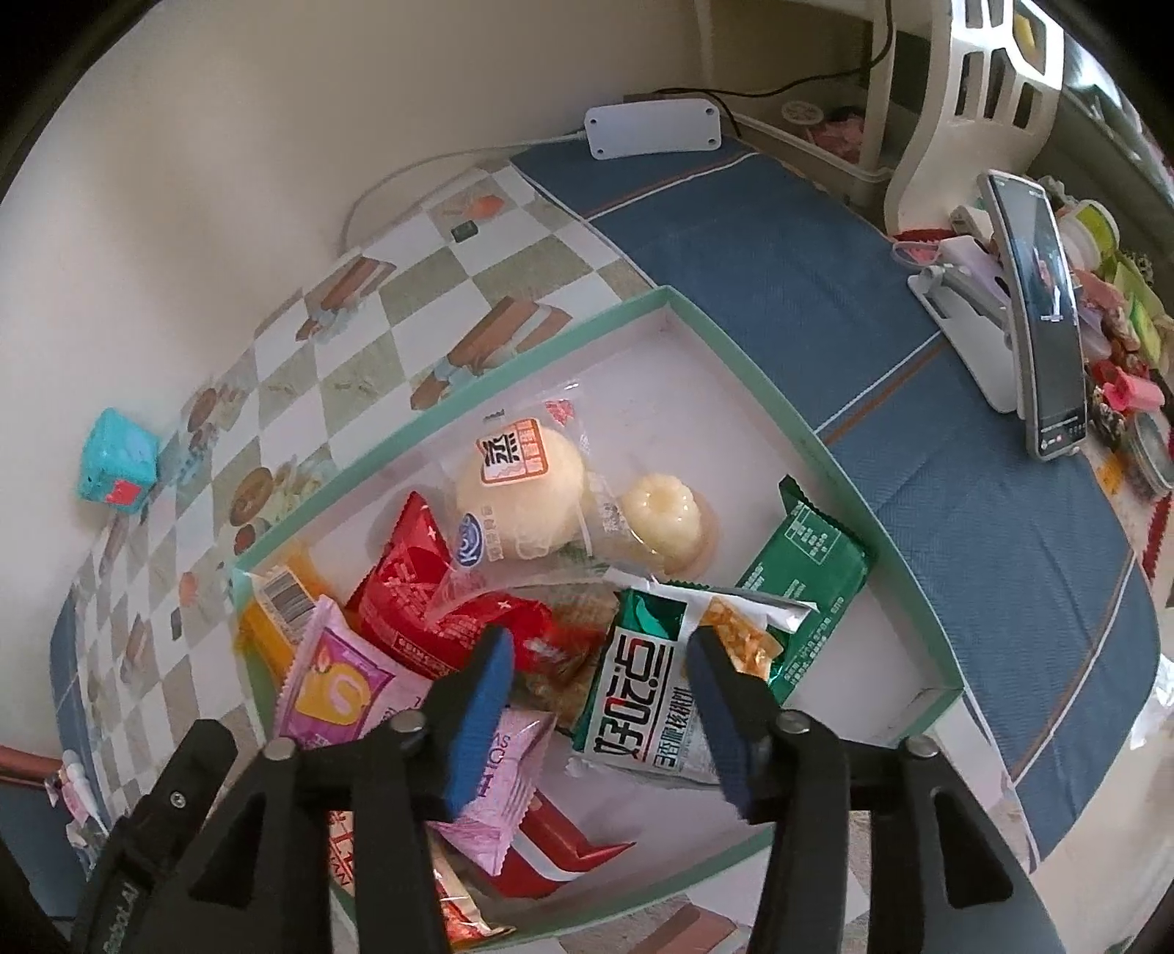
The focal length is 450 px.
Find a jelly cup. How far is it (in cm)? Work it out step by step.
Location: (668, 514)
Endpoints: (639, 542), (697, 498)
Size in pixels = √((697 - 639)² + (542 - 498)²) = 73 px
Real size ≈ 2.7 cm
Distance = focal length · real size / size in pixels = 450 · 2.7 / 73 = 16.6 cm
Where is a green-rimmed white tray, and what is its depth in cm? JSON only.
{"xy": [728, 350], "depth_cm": 19.1}
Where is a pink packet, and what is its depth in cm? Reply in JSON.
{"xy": [338, 682], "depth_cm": 12.7}
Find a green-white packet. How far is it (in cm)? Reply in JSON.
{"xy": [646, 690], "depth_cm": 12.6}
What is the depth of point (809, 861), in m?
0.042
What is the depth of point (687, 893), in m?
0.141
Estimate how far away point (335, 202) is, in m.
0.283
